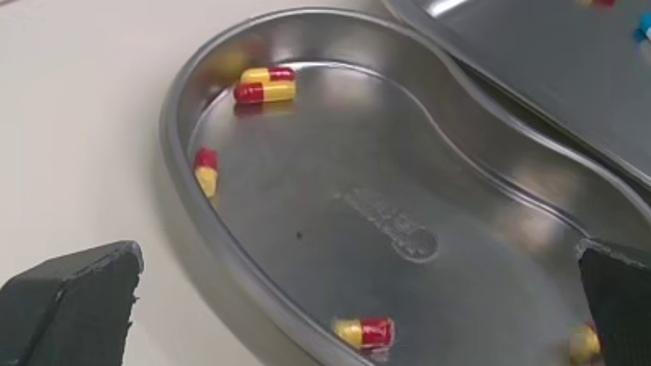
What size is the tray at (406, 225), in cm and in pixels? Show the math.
True size ≈ 14.7 cm
Endpoints: (185, 66), (567, 341)
Size in pixels = √((567 − 185)² + (341 − 66)²) = 471 px
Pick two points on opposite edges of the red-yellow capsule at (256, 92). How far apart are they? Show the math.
True size ≈ 2.3 cm
Endpoints: (234, 95), (294, 89)
Size in pixels = √((294 − 234)² + (95 − 89)²) = 60 px
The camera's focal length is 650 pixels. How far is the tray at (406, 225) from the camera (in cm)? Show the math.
Distance from the camera = focal length × true size / size in pixels = 650 × 14.7 / 471 = 20.3 cm
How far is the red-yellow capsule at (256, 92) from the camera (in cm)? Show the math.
Distance from the camera = focal length × true size / size in pixels = 650 × 2.3 / 60 = 24.9 cm
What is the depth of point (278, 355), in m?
0.169
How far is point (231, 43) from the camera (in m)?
0.235
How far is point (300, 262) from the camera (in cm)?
19.4
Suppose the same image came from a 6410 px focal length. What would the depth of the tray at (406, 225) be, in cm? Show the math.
Distance from the camera = focal length × true size / size in pixels = 6410 × 14.7 / 471 = 200.1 cm
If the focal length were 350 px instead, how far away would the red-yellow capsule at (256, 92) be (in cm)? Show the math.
Distance from the camera = focal length × true size / size in pixels = 350 × 2.3 / 60 = 13.4 cm
